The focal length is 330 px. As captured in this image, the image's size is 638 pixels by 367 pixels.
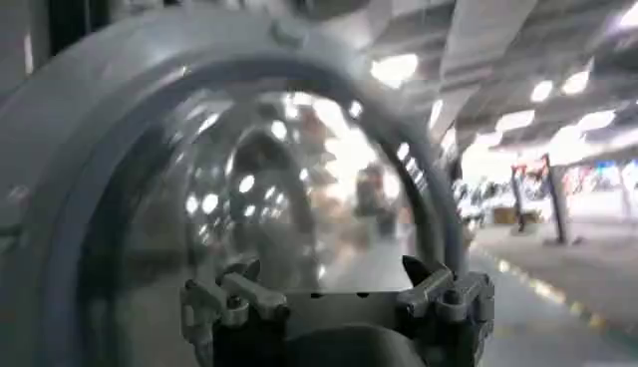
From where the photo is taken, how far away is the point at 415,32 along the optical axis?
5410mm

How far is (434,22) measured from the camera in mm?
5267

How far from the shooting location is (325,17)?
468.5 centimetres

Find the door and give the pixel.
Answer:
[200, 180]
